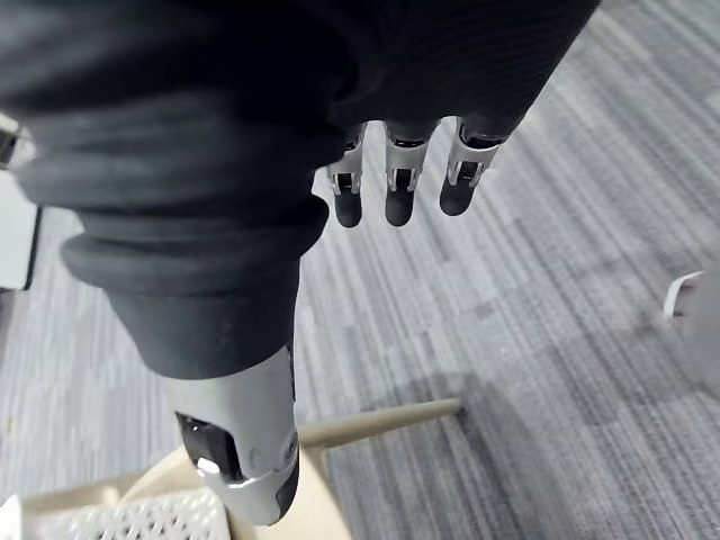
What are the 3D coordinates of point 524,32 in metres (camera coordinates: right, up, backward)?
(0.030, 0.044, -0.059)

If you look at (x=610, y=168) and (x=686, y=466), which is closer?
(x=686, y=466)

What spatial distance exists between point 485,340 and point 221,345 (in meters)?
0.596

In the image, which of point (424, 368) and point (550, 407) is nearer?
point (550, 407)

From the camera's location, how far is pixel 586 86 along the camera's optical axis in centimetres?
59.5

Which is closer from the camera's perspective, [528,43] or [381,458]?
[528,43]

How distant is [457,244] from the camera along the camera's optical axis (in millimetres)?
669

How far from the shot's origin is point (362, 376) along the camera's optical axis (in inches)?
28.76

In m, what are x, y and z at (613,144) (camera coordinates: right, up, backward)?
(0.424, 0.221, -0.547)

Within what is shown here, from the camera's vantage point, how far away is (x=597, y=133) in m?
0.565

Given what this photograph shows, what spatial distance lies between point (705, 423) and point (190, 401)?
0.602 meters

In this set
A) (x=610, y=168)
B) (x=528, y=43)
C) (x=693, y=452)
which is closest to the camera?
(x=528, y=43)

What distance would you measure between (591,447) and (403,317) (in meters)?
0.361

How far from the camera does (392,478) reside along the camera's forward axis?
2.066 feet

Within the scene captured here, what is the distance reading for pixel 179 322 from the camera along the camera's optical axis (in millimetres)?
57

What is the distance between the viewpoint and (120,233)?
5.0 cm

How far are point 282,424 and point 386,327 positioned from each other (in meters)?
0.654

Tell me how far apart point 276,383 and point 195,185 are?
0.045m

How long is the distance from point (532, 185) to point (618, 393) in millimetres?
360

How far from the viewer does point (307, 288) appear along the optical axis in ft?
2.968

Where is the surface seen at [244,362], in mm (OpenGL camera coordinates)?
(-21, -16, -65)

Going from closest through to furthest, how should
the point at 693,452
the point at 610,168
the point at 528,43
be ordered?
the point at 528,43
the point at 693,452
the point at 610,168

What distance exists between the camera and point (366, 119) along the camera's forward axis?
7.5 centimetres
